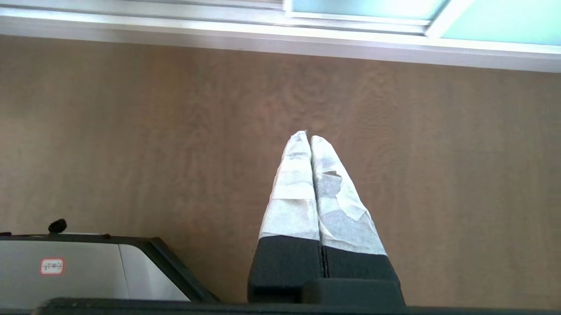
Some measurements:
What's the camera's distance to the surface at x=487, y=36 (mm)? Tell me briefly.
The surface at x=487, y=36 lies at roughly 606 mm from the camera.

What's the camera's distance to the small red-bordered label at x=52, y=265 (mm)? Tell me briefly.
The small red-bordered label at x=52, y=265 lies at roughly 394 mm from the camera.

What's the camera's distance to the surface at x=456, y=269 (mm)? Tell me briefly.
The surface at x=456, y=269 lies at roughly 632 mm from the camera.

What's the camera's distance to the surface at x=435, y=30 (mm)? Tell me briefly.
The surface at x=435, y=30 lies at roughly 601 mm from the camera.

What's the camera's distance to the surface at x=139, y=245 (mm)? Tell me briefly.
The surface at x=139, y=245 lies at roughly 414 mm from the camera.

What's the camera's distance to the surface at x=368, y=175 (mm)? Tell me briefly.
The surface at x=368, y=175 lies at roughly 666 mm from the camera.

